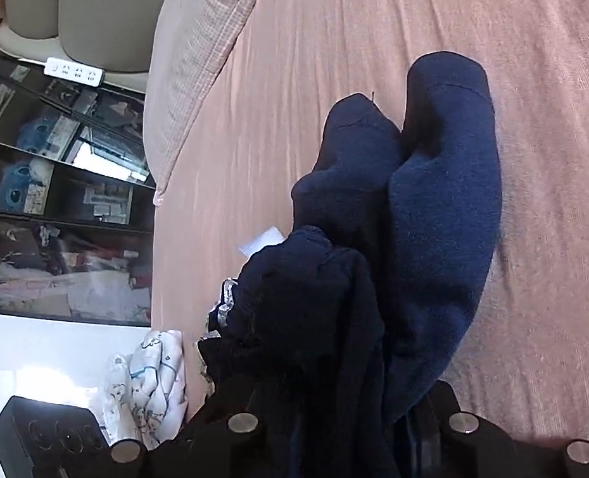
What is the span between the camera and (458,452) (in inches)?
2.51

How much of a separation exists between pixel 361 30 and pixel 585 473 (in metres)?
0.179

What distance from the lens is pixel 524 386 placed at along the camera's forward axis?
0.075m

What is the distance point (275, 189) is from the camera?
0.754 feet

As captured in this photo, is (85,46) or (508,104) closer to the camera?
(508,104)

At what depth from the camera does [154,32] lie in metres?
0.821

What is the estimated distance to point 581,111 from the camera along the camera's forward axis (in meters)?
0.068

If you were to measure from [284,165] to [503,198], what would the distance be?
14.8 cm

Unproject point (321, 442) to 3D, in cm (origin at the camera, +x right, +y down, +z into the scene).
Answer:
(0.5, 4.8, 8.2)

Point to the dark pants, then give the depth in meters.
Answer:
[420,198], 0.082 meters

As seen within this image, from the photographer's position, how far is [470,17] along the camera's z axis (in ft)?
0.328

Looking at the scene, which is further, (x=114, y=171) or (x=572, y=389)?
(x=114, y=171)

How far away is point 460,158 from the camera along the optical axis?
0.081 meters

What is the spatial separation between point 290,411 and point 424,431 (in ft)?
0.099

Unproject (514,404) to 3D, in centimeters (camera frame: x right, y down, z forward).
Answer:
(5.1, 4.0, 7.6)

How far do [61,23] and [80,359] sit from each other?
1143 mm

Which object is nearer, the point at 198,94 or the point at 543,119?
the point at 543,119

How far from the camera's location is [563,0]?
0.231 feet
